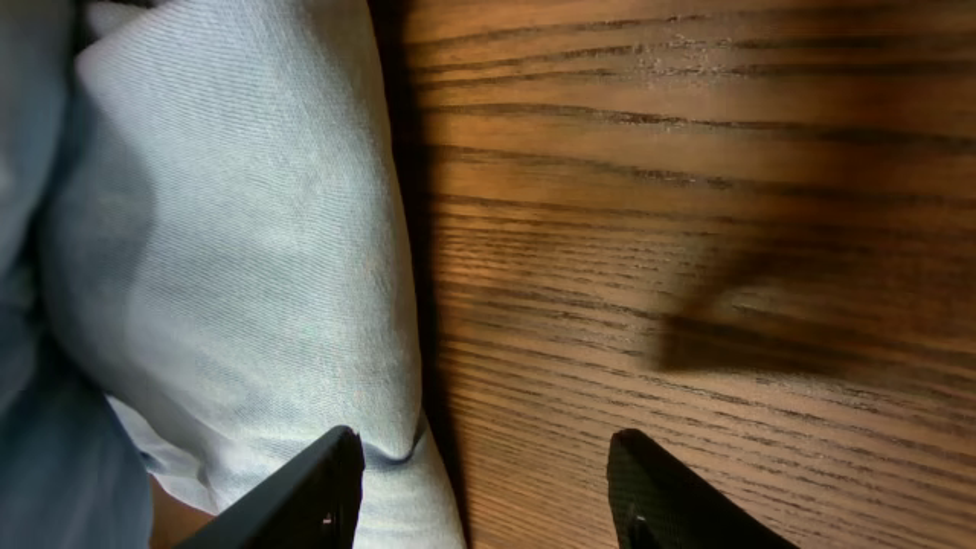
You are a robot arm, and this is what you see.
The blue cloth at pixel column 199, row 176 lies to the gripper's left.
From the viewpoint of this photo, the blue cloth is 107 mm away.
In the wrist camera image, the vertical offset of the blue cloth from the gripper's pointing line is 46 mm up.
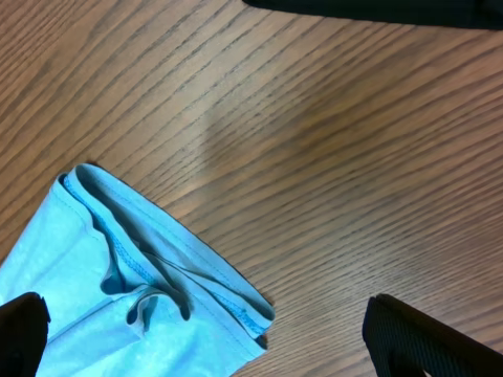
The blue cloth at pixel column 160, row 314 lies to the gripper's left.
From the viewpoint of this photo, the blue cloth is 246 mm away.
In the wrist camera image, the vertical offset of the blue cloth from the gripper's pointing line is 115 mm down.
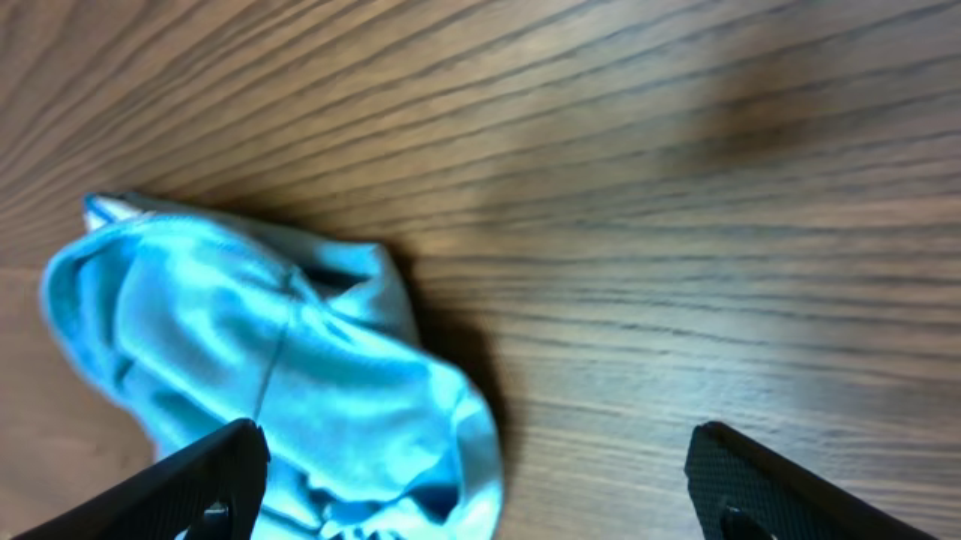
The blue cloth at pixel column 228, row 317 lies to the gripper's left.
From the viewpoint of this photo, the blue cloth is 170 mm away.
